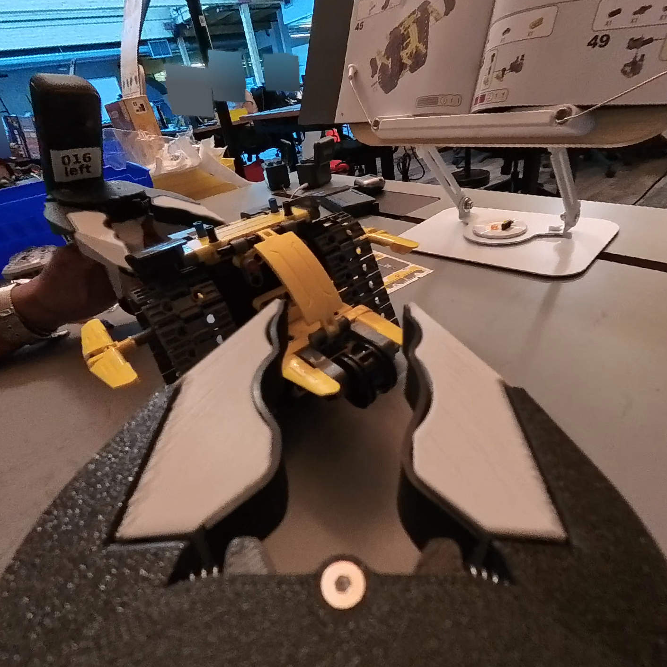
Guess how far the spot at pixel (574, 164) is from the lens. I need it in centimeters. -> 175.6 centimetres
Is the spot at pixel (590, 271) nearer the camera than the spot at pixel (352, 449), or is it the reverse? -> The spot at pixel (352, 449)
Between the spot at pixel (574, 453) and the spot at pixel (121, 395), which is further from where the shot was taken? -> The spot at pixel (121, 395)
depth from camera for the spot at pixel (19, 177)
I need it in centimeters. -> 127.0 centimetres
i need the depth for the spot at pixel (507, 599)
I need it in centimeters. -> 4.9 centimetres
